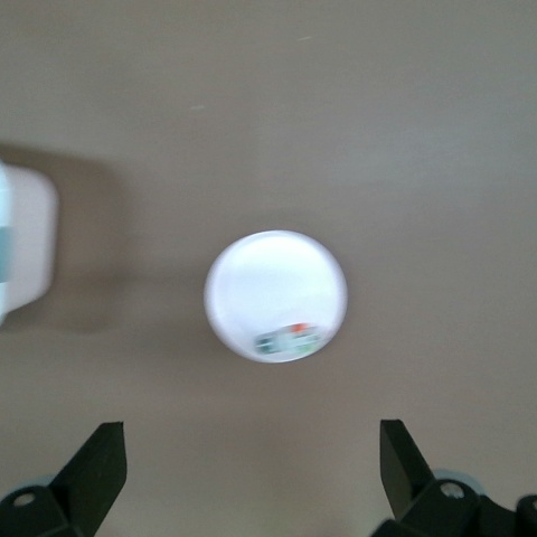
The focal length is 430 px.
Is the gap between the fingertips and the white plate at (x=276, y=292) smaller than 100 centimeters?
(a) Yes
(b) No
a

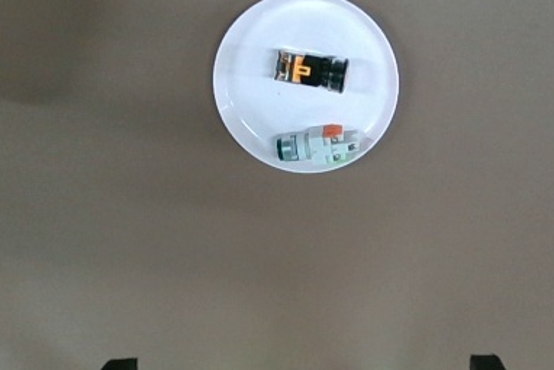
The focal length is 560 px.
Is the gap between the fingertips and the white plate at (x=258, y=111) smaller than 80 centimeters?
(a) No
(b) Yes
b

